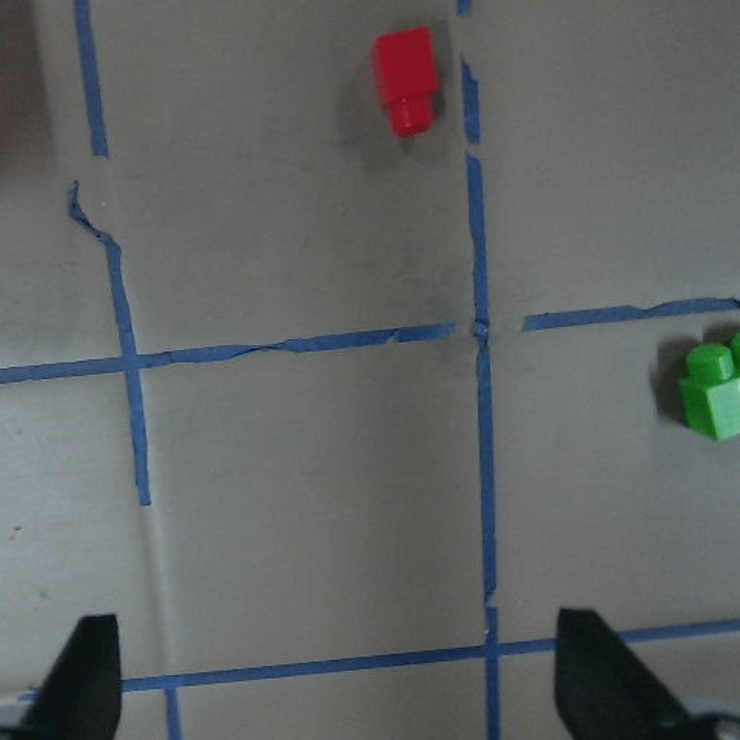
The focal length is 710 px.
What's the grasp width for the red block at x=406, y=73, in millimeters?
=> 36
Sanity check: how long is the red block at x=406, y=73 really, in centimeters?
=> 5.8
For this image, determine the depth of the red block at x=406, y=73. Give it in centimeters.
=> 42.0
